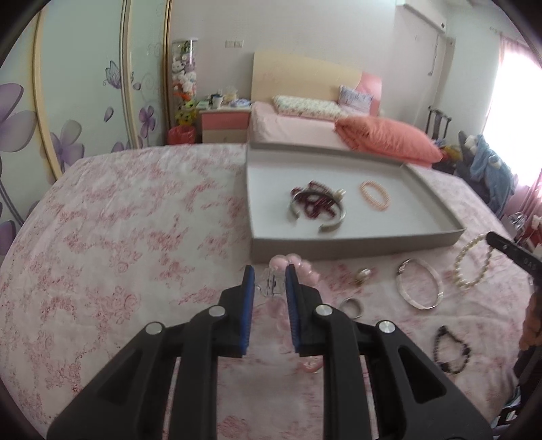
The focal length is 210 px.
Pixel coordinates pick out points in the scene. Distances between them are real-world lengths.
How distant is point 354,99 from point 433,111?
1.12 m

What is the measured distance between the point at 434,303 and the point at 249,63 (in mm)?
2291

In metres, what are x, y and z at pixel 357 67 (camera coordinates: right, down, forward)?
(0.997, -1.755, 1.743)

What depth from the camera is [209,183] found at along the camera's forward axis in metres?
0.28

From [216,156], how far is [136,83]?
1.44 meters

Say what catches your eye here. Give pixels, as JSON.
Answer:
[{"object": "pink bead bracelet", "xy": [298, 267]}]

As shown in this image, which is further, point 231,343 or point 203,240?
point 203,240

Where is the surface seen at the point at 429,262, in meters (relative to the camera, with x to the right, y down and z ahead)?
(0.211, 0.055, 0.214)

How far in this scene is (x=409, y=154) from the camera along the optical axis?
1092 mm

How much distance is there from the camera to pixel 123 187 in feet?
0.86

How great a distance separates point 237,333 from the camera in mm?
69

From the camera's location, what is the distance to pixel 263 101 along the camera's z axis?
1896 millimetres

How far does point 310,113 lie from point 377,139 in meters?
0.79

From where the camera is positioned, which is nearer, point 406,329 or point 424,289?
point 406,329

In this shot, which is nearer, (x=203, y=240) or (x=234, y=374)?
(x=234, y=374)

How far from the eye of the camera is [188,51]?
1321 millimetres

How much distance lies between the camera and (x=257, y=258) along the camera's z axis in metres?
0.19

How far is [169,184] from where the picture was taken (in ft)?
0.91
